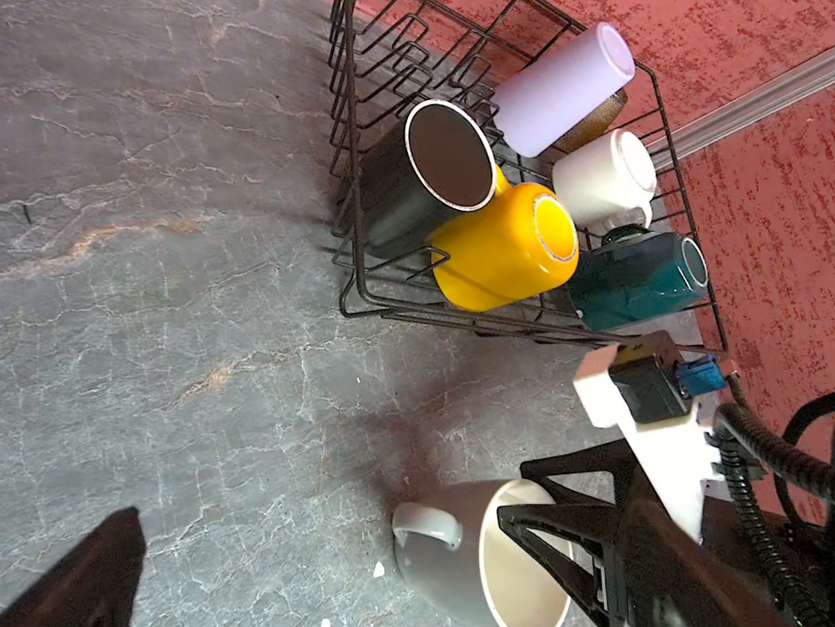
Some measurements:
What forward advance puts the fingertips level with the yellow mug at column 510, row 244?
About 10.7 in.
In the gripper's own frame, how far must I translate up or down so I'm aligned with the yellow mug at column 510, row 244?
Down by 3.1 in.
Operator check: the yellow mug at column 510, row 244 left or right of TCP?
Right.
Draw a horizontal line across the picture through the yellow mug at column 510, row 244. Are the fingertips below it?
Yes.
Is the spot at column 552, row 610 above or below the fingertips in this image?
Below.
